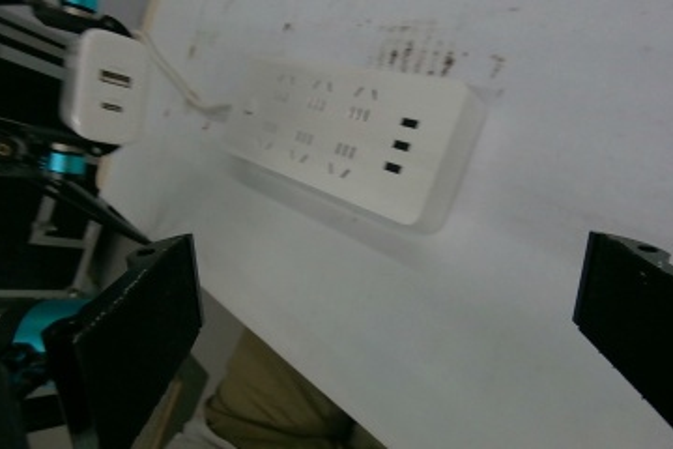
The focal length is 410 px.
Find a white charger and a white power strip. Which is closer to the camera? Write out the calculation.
White charger: at (103, 98), depth ≈ 17.6 cm
White power strip: at (367, 133), depth ≈ 25.9 cm
Compare the depths: 17.6 < 25.9
Closer to the camera: white charger
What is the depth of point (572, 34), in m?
0.218
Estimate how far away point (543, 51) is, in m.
0.227
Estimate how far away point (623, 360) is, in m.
0.083
